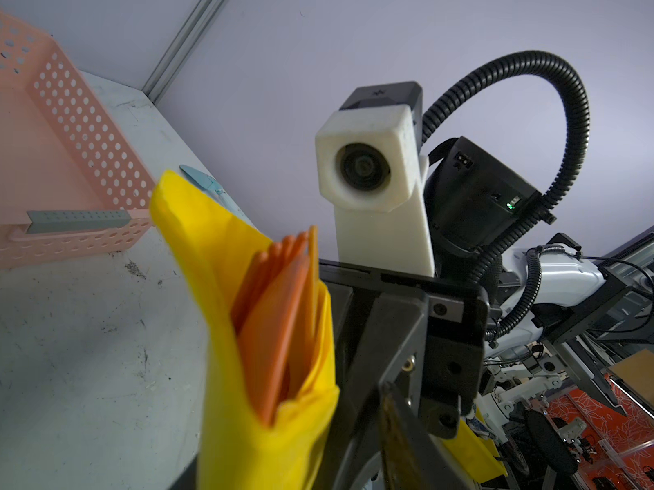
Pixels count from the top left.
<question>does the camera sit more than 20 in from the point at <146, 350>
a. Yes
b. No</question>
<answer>b</answer>
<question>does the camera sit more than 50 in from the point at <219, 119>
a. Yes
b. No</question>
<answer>b</answer>
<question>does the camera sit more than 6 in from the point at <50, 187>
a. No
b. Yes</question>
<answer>b</answer>
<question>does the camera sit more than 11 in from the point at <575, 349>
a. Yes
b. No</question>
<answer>a</answer>
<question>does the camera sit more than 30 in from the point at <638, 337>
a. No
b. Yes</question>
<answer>a</answer>
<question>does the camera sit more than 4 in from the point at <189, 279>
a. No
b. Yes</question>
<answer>a</answer>
